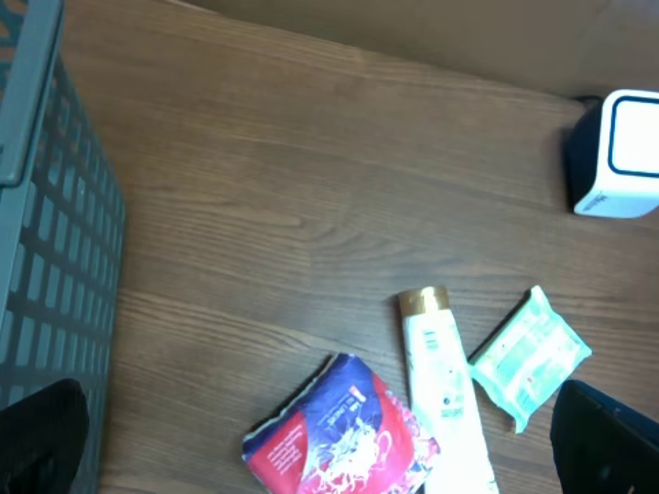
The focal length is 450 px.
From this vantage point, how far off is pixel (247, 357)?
Pixel (247, 357) sits about 451 mm away.

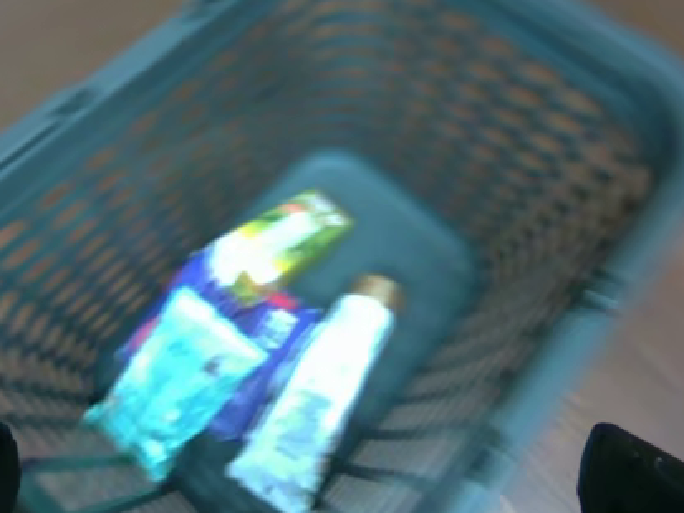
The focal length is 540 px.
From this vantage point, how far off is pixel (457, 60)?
Pixel (457, 60) sits about 433 mm away.

